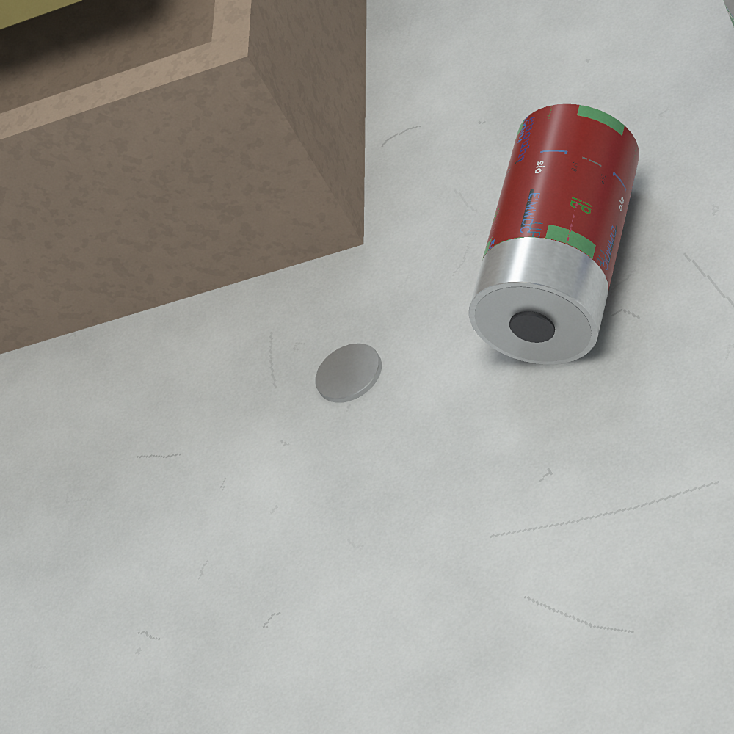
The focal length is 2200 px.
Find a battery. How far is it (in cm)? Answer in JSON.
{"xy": [555, 235], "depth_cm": 54.6}
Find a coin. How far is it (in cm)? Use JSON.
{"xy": [348, 373], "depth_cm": 58.8}
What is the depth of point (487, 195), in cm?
61.2
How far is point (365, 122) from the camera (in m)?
0.654
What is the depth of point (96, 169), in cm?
60.0
